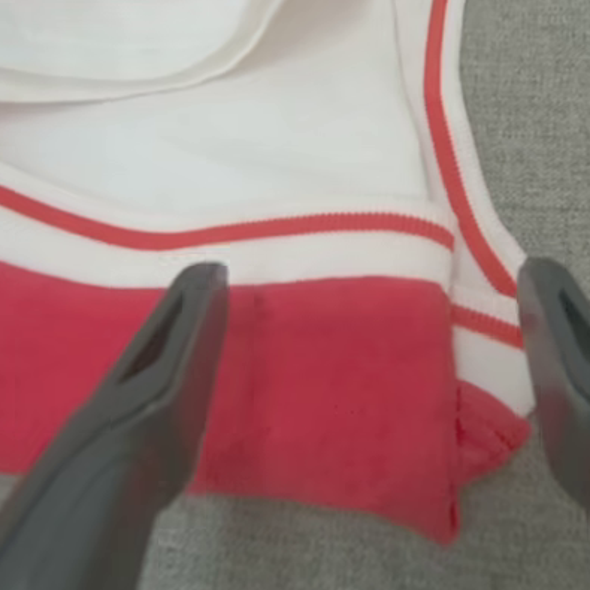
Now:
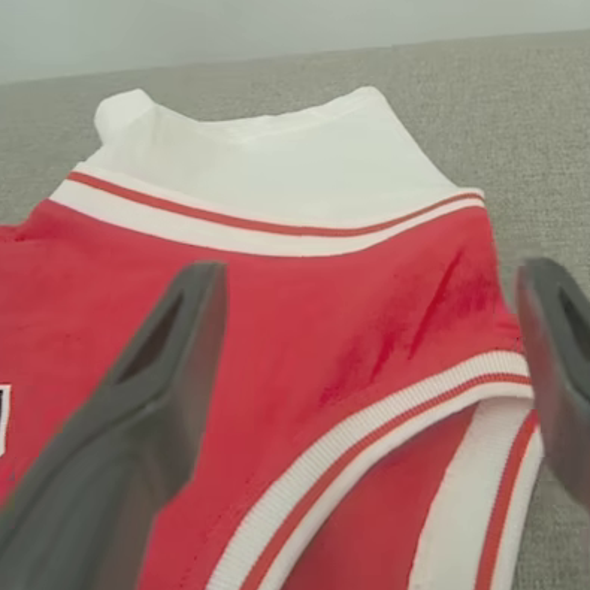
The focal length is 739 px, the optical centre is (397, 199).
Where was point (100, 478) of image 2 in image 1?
on the gripper
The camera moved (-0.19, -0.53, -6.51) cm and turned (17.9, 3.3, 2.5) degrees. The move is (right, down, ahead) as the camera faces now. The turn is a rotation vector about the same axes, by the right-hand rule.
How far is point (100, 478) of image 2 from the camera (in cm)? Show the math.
Same point in image 1: it moves with the camera, so can't triangulate
Depth by eye ≈ 7.1 cm
